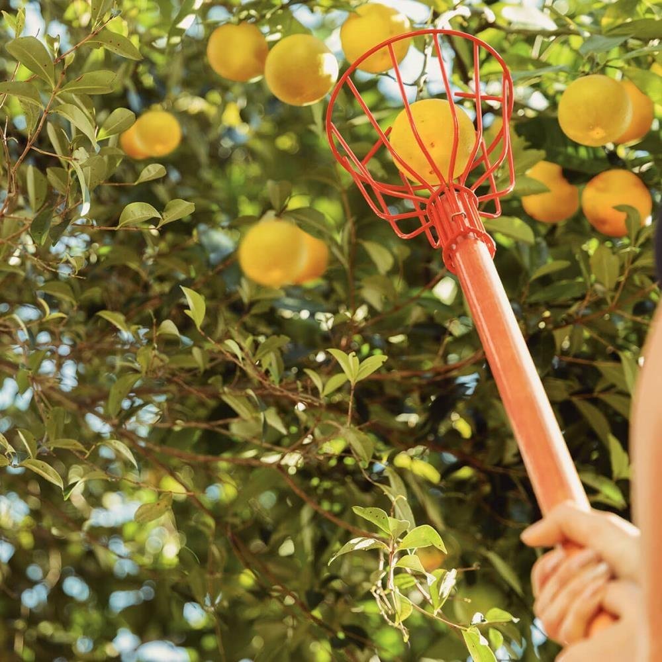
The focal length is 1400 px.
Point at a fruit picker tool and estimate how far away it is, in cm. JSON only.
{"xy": [460, 228], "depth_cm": 97.5}
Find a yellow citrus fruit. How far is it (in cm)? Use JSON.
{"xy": [432, 140], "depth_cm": 107.7}
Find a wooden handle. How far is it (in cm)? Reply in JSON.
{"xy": [520, 385], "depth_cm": 85.7}
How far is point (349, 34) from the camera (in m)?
1.398
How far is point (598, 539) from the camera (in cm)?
77.6
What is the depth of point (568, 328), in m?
1.428
